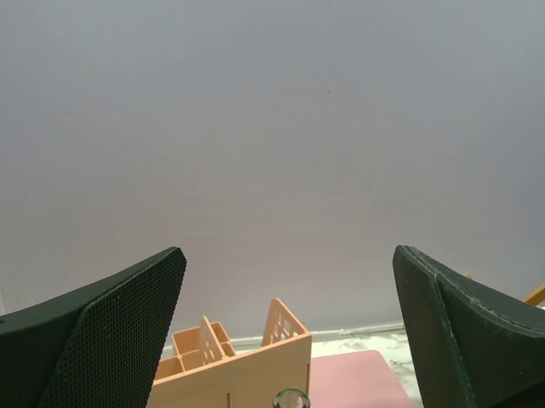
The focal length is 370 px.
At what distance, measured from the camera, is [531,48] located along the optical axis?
0.65m

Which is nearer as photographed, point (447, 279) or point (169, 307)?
point (447, 279)

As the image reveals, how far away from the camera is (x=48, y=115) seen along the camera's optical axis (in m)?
0.59

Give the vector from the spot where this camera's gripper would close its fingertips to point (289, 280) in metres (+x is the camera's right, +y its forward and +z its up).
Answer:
(0.029, 0.593, -0.133)

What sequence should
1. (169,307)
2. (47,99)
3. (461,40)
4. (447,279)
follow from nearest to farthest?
(447,279), (169,307), (47,99), (461,40)

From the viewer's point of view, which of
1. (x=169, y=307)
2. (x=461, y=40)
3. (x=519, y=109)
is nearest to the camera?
(x=169, y=307)

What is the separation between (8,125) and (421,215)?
2.407 ft

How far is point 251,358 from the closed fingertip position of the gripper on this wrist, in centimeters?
20.3

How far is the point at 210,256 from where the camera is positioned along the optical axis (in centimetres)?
70.4

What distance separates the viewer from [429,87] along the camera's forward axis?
2.122ft

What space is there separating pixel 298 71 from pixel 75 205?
43.4cm

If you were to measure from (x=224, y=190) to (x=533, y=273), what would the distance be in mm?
751

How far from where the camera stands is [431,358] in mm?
106

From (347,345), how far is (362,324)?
8.4 centimetres

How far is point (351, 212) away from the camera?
71.0cm

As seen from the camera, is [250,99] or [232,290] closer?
[250,99]

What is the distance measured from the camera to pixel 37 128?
60.0 centimetres

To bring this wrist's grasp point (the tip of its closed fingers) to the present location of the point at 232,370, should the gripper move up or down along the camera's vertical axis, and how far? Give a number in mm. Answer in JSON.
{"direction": "down", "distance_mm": 119}

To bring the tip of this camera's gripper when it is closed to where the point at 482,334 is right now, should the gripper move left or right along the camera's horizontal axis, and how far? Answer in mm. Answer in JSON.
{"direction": "right", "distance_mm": 39}

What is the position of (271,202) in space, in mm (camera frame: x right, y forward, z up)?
(0, 683, 2)

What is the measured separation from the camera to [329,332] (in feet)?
2.55

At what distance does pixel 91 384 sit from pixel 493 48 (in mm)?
778

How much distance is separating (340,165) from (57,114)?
46.6 cm

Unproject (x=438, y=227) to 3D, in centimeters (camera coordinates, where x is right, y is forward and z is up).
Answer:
(35.1, 74.7, -4.9)

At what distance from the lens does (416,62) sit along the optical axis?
2.066 ft

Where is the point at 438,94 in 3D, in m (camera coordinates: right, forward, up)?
(0.307, 0.654, 0.201)
